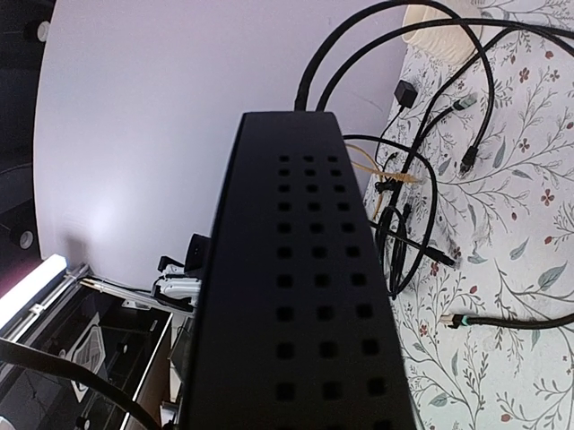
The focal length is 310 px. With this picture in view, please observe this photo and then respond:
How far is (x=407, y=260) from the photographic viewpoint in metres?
0.420

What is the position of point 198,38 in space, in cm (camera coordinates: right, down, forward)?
(-20.4, -39.7, 59.6)

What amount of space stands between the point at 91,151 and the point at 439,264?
82.4 centimetres

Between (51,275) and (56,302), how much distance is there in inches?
3.00

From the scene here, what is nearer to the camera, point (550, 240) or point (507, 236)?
point (550, 240)

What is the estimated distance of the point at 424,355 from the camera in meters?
0.312

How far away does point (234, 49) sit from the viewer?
608 mm

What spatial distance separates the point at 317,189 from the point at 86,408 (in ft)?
16.630

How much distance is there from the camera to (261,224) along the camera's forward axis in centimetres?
5.3

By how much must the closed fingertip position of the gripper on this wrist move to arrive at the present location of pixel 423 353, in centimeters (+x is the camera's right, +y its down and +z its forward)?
(16.0, 11.5, 22.2)

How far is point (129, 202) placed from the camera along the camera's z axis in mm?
742

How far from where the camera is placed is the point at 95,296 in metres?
3.559

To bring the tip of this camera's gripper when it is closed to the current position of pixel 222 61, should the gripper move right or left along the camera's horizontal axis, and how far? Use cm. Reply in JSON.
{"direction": "left", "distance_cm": 14.9}

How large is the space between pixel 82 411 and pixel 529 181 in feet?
16.652

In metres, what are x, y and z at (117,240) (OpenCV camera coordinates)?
(-0.491, 0.077, 0.785)

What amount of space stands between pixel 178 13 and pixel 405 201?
2.084 ft

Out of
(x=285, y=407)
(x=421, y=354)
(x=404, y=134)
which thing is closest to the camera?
(x=285, y=407)

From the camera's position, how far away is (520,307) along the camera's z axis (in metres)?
0.196

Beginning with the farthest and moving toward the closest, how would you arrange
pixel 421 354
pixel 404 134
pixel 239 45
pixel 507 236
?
pixel 239 45, pixel 404 134, pixel 421 354, pixel 507 236

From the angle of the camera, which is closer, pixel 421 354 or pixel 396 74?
pixel 421 354

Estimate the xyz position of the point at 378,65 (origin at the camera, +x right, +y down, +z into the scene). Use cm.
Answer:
(20.6, -33.7, 62.1)

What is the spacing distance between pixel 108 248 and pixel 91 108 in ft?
1.327

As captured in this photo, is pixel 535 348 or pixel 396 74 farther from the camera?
pixel 396 74

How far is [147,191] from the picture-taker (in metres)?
0.731

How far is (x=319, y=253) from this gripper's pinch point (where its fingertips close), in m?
0.064

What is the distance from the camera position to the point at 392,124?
0.593 metres

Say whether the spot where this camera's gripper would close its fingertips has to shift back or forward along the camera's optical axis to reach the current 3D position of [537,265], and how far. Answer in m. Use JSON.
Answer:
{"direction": "forward", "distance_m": 0.096}
